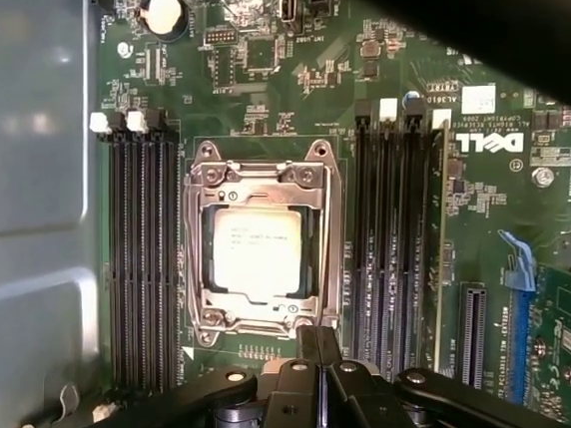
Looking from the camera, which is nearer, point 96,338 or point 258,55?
point 258,55

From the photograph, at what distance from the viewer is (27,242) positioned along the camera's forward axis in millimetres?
170

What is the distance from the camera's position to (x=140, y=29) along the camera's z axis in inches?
7.83

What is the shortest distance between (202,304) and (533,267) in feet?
0.48

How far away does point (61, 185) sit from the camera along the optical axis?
0.19 meters

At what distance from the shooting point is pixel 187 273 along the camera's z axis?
0.20 meters

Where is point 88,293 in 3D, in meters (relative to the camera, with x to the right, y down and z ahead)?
(-0.105, 0.043, 0.208)

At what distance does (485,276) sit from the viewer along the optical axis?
0.556 feet

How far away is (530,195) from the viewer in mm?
164

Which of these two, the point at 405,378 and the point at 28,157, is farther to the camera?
the point at 28,157

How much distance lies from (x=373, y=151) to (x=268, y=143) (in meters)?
0.05

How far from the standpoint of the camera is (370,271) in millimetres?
177

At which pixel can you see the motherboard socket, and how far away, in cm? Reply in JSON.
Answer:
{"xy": [199, 263], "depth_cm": 19.2}

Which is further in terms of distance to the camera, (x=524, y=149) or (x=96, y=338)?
(x=96, y=338)

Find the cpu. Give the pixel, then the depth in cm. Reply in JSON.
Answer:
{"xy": [256, 255], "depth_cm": 18.2}

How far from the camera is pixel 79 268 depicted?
0.661ft

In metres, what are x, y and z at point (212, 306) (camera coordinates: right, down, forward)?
(-0.035, 0.045, 0.190)

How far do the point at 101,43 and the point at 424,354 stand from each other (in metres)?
0.22

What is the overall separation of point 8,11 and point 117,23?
0.05 m
